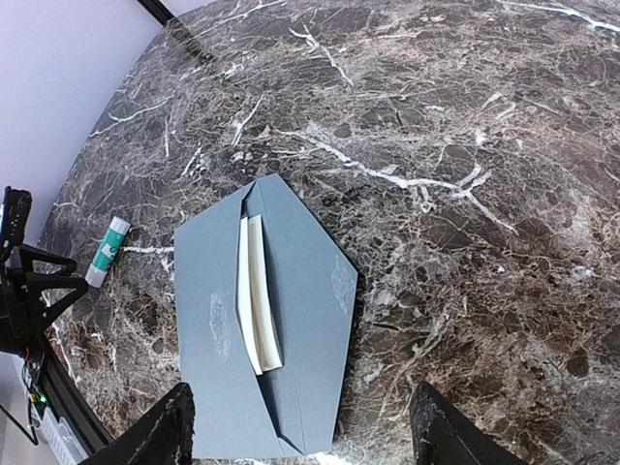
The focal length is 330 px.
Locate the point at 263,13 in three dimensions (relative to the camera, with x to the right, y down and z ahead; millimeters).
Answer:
(-57, -339, 433)

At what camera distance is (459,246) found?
0.647 feet

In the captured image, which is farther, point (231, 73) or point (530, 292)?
point (231, 73)

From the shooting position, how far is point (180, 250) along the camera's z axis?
0.305m

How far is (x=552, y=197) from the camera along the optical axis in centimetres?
17.7

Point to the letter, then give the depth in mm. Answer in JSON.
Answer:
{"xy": [256, 291], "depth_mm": 238}

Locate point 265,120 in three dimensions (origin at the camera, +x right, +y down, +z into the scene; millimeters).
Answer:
(-36, -115, 324)

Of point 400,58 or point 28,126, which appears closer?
point 400,58

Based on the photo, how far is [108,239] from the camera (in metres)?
0.349

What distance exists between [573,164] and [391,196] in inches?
5.47

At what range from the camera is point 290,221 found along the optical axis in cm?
26.0

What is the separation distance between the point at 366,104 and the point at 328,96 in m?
0.043

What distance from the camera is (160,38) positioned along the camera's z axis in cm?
62.1

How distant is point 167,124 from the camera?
422 mm

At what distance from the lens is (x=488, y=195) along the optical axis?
199 mm

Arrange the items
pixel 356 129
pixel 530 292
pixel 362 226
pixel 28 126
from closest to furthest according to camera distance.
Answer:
pixel 530 292 → pixel 362 226 → pixel 356 129 → pixel 28 126

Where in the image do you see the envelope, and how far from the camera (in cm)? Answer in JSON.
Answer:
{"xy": [310, 320], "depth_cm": 21.9}

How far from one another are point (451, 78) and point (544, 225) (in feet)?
0.484

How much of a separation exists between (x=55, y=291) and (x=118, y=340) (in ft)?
0.745
